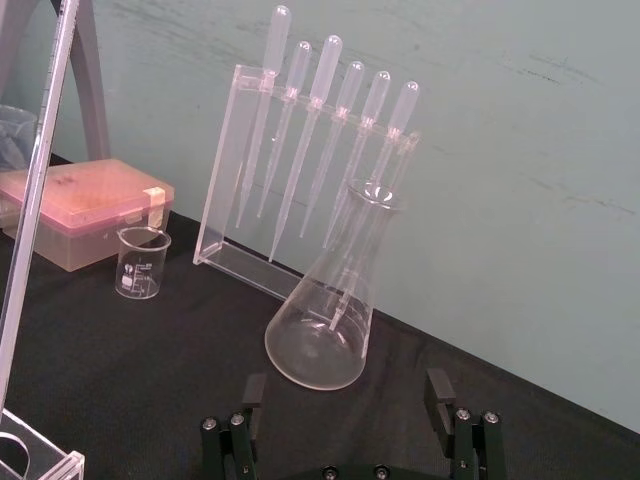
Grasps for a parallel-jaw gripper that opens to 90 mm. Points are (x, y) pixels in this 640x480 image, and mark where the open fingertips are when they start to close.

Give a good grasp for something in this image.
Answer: [[99, 264], [178, 271]]

